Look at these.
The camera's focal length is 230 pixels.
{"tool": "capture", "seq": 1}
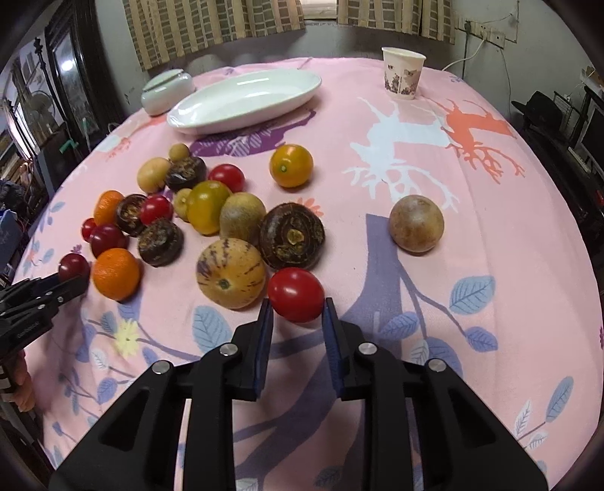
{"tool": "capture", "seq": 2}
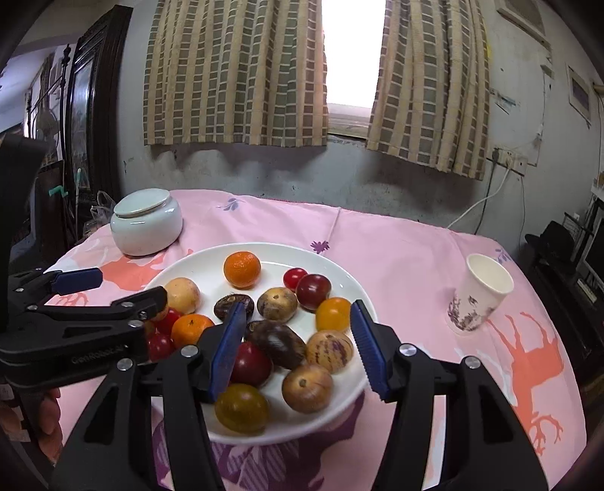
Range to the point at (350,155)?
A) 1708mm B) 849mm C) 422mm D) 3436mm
B
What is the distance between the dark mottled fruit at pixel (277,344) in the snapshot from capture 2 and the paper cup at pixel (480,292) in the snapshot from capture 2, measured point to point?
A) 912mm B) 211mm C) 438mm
B
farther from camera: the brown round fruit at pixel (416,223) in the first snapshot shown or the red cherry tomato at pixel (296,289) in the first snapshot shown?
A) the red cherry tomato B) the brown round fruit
B
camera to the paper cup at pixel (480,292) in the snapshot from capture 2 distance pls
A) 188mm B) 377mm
A
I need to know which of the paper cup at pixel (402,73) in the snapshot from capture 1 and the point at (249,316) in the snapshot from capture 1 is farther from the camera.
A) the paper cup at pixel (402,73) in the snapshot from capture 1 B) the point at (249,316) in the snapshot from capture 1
A
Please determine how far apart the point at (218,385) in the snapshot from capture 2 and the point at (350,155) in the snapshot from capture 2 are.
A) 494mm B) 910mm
B
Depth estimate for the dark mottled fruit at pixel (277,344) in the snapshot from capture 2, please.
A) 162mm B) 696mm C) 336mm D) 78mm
A
